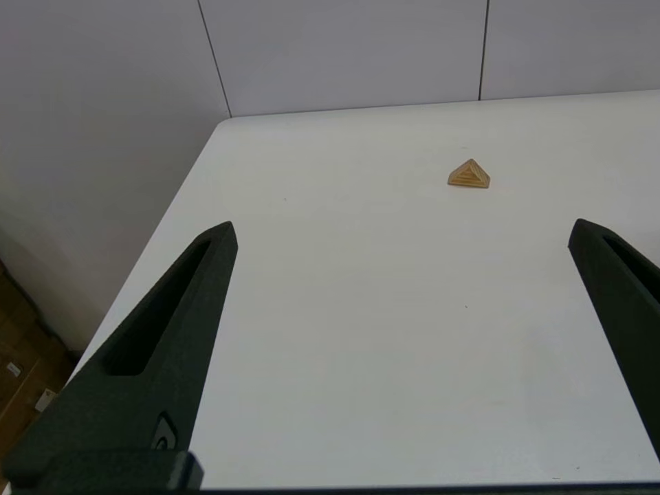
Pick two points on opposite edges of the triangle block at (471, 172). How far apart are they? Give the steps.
Real size ≈ 4.0 cm
Edge pixels: (452, 171), (487, 174)
Size in pixels = √((487 − 452)² + (174 − 171)²) = 35 px
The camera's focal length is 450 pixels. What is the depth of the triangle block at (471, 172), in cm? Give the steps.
Distance = focal length × real size / size in pixels = 450 × 4.0 / 35 = 51.4 cm
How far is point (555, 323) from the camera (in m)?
0.362
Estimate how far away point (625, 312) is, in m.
0.099
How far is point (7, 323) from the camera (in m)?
1.025
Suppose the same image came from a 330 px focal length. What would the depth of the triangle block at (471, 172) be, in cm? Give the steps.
Distance = focal length × real size / size in pixels = 330 × 4.0 / 35 = 37.7 cm
